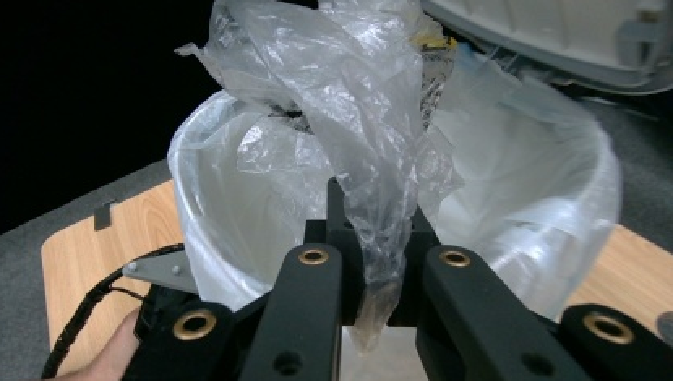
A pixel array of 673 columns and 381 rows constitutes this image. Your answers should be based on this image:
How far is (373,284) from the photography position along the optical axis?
8.1cm

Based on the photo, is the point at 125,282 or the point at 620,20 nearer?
the point at 620,20

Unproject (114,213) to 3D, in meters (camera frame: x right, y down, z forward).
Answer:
(-0.318, 0.033, 0.500)

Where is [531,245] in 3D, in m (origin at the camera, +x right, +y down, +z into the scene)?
(0.062, 0.017, 0.111)

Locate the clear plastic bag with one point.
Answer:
(355,141)

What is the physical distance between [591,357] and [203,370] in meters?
0.056

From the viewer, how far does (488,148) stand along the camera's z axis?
9.44 inches

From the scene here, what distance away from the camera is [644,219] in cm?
115.5

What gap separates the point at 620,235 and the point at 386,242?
454 mm

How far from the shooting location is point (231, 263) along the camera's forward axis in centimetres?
12.3

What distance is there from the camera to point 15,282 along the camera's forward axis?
112.1 cm

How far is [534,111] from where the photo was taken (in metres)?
0.190

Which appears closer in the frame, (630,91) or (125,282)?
(630,91)

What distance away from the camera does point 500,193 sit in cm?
24.2

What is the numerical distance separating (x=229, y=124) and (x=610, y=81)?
0.658 ft

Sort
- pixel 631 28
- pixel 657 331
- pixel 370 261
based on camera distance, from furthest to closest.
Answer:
pixel 657 331 → pixel 631 28 → pixel 370 261

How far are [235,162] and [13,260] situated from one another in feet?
4.698

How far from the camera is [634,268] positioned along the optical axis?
376 mm
